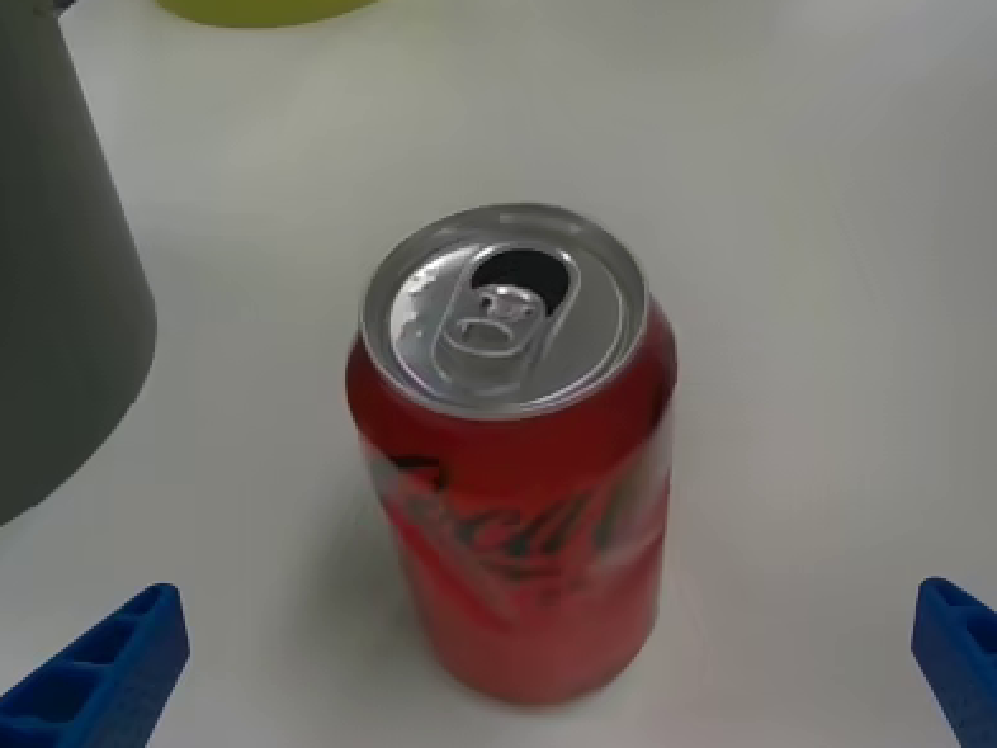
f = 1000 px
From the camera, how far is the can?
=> 17 cm, roughly.
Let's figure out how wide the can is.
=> It measures about 6 cm.
